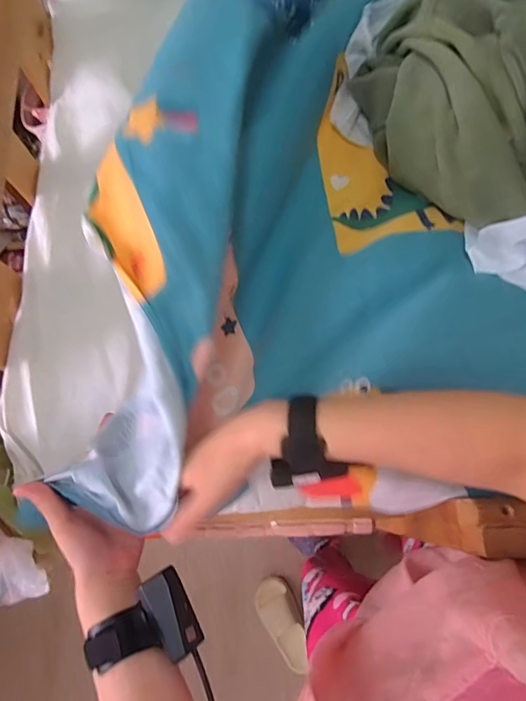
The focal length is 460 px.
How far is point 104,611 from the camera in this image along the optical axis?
0.404 m

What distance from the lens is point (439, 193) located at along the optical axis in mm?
551

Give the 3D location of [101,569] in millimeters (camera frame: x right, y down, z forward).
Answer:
(-145, 196, 410)

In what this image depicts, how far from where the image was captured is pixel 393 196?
23.66 inches

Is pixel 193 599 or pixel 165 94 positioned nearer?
pixel 165 94

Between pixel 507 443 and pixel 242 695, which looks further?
pixel 242 695

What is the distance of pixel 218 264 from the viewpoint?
44.0 cm

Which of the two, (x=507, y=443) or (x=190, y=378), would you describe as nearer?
(x=507, y=443)

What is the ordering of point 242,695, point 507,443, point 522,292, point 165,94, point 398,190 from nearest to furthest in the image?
point 507,443 < point 165,94 < point 522,292 < point 398,190 < point 242,695

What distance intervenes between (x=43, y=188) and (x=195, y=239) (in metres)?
0.297

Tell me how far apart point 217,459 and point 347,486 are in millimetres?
144

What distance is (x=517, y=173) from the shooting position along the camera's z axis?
484 millimetres

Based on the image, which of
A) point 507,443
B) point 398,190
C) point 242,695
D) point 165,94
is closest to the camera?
point 507,443

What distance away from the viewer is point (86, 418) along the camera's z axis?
526 mm

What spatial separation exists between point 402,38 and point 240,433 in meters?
0.516

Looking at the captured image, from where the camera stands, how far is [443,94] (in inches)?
19.72

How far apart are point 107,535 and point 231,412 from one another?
17.9 centimetres

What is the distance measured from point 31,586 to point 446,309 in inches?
21.45

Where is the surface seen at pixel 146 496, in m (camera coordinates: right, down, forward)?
(-0.103, 0.129, 0.404)

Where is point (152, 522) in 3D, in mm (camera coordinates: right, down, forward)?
(-98, 153, 406)

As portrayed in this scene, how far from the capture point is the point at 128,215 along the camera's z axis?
1.448 ft

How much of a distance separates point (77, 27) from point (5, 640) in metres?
1.541

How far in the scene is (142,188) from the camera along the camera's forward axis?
437 millimetres
